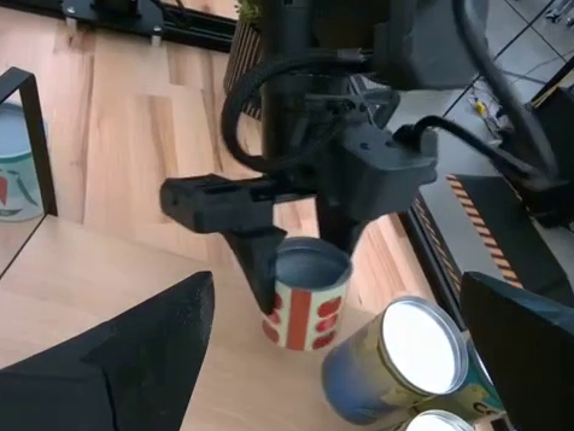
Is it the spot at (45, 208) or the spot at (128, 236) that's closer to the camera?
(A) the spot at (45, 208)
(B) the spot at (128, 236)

A

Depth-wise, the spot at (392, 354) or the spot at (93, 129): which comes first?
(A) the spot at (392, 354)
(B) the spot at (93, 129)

A

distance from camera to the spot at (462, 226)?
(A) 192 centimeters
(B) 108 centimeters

A

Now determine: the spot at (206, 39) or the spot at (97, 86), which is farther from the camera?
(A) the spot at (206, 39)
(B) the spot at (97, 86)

A

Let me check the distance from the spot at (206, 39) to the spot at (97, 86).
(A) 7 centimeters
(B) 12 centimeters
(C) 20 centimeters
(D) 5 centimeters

C

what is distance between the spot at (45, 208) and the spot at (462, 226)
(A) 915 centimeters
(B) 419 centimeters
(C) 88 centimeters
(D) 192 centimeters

D

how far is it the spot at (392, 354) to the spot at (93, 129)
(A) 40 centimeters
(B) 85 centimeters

A

